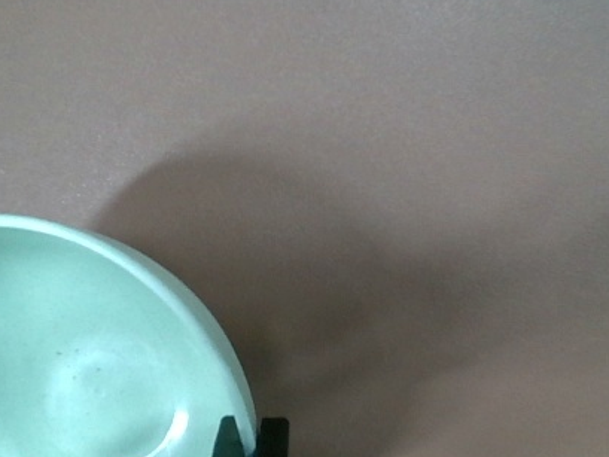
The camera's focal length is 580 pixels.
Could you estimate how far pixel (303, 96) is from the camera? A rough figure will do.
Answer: 7 inches.
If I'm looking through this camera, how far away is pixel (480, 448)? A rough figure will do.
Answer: 8 inches.
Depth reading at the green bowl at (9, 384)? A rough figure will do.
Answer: 7 inches.
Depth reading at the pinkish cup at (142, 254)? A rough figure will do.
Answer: Can't see any pinkish cup.
